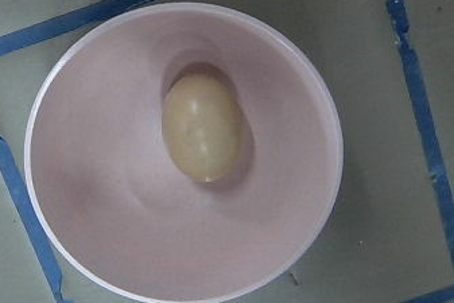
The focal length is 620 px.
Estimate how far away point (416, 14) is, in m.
0.350
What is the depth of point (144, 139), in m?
0.352
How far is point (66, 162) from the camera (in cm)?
32.0
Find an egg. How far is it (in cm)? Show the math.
Pixel: (204, 117)
Endpoints: (202, 73), (202, 181)
Size in pixels = 181 - 73 = 108 px
Physical size: about 5.7 cm
Distance = focal length * physical size / size in pixels = 620 * 5.7 / 108 = 32.7 cm
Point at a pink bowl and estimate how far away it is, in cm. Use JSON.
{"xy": [165, 239], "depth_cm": 34.2}
